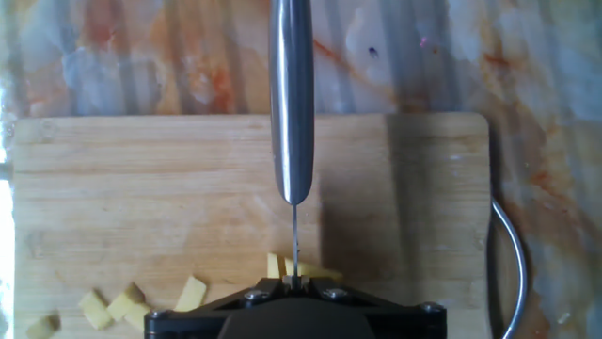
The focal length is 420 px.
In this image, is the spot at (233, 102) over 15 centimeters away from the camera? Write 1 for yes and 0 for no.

1

